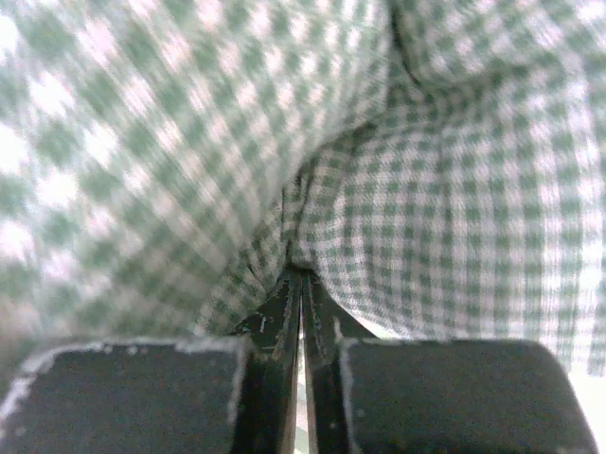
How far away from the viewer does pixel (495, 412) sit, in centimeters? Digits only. 3.1
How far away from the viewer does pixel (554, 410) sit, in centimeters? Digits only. 3.1
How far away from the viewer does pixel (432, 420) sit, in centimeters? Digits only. 3.1
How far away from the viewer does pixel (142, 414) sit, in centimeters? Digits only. 3.1
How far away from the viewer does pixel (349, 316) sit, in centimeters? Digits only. 9.6
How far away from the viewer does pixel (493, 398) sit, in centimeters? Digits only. 3.1
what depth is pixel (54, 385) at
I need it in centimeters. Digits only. 3.2
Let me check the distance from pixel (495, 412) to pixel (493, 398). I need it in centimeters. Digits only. 0.1
